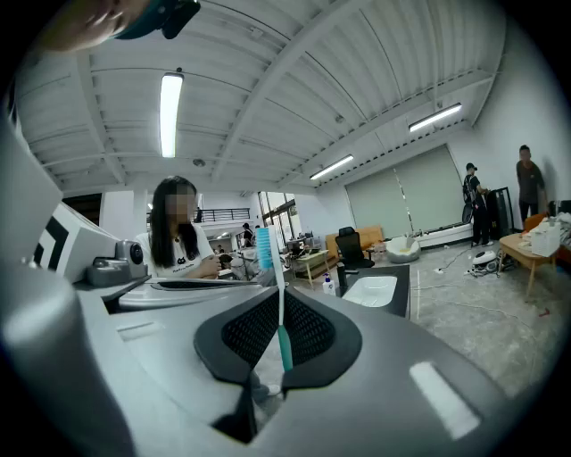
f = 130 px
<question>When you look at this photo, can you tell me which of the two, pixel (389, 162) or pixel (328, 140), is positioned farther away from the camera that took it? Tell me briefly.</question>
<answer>Ranking pixel (389, 162) and pixel (328, 140) by depth, the farther comes out as pixel (389, 162).</answer>
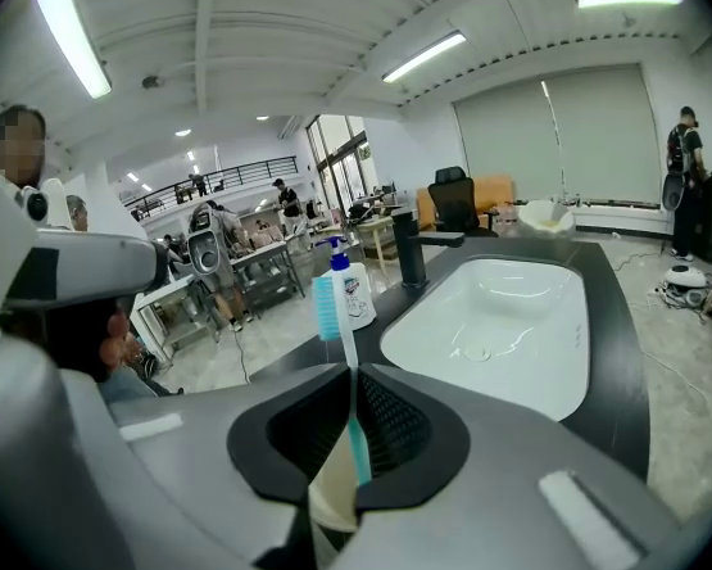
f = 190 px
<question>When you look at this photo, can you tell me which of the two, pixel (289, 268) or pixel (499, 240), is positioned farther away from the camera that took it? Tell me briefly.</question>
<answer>Ranking pixel (289, 268) and pixel (499, 240) by depth, the farther comes out as pixel (289, 268).</answer>
